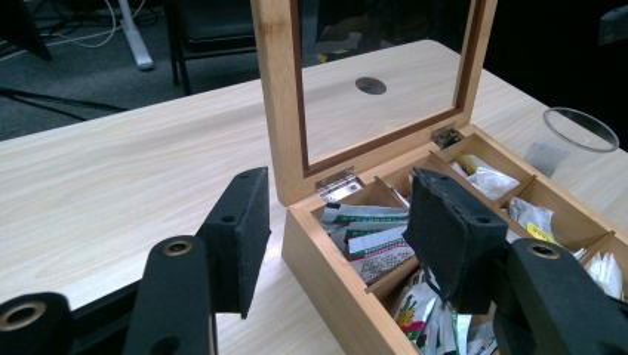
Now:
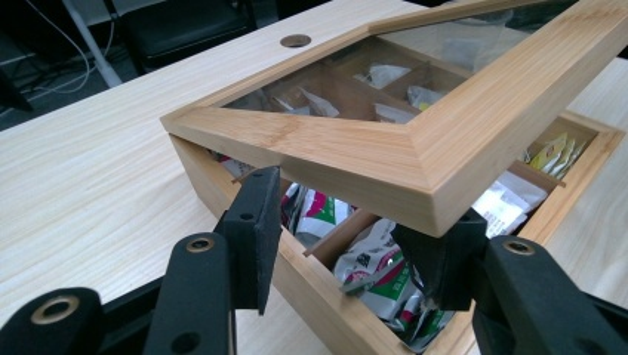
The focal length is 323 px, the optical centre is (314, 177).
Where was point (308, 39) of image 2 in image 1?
[384, 87]
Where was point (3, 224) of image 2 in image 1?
[78, 246]
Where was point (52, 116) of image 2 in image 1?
[121, 118]
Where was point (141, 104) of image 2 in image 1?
[215, 126]
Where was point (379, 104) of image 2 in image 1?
hidden
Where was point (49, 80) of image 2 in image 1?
[70, 28]
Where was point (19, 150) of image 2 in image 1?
[90, 154]
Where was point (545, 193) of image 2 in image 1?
out of view
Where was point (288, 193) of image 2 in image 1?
[422, 319]
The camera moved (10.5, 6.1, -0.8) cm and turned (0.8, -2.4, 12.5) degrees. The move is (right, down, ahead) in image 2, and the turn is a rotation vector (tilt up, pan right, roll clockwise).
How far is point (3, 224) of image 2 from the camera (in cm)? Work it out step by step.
In image 1: (78, 246)
Lens distortion: small
With the camera's turn undone = (78, 246) rotated by (-0.8, 2.4, -12.5) degrees = (117, 296)
Shift in x = 117 - 3 = 114 px
Pixels from centre = 117 - 314 = -197 px
Depth = (focal length * move right - pixels from centre * move ahead) / shift = (323 * 10.5 - (-197) * (-0.8)) / 114 = (3391.5 - 157.6) / 114 = 3233.9 / 114 = 28.4 cm
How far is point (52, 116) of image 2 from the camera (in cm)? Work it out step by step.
In image 1: (121, 118)
Lens distortion: small
With the camera's turn undone = (121, 118) rotated by (-0.8, 2.4, -12.5) degrees = (132, 165)
Shift in x = 132 - 52 = 80 px
Pixels from centre = 132 - 314 = -182 px
Depth = (focal length * move right - pixels from centre * move ahead) / shift = (323 * 10.5 - (-182) * (-0.8)) / 80 = (3391.5 - 145.6) / 80 = 3245.9 / 80 = 40.6 cm
